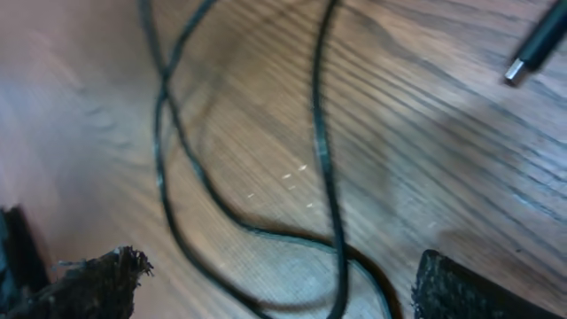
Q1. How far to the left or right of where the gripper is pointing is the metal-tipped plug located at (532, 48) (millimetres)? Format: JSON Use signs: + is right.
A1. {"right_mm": 89}

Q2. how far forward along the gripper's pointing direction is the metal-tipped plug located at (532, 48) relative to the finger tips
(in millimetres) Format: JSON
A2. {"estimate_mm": 37}

